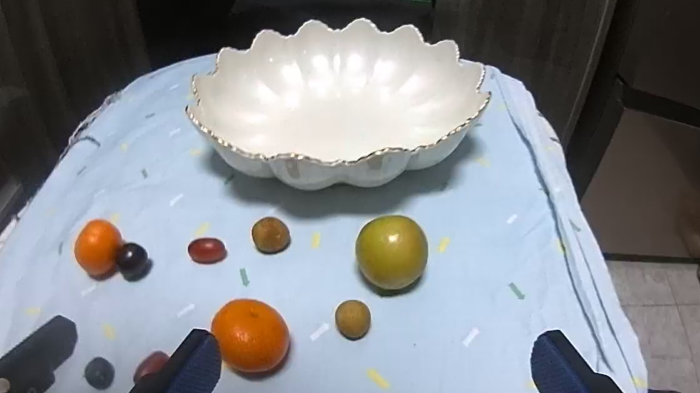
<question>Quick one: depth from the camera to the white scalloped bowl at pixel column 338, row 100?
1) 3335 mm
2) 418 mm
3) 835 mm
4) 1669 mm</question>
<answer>2) 418 mm</answer>
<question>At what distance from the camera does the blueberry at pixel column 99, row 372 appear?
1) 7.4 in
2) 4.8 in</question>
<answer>1) 7.4 in</answer>
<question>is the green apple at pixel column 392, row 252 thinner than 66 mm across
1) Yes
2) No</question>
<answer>1) Yes</answer>
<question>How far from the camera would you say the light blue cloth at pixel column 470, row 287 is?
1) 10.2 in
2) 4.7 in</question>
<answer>1) 10.2 in</answer>
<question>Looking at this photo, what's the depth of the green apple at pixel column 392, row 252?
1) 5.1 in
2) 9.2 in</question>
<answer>2) 9.2 in</answer>
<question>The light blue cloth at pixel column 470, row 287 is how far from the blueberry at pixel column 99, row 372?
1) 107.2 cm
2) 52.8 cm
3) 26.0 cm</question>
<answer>3) 26.0 cm</answer>
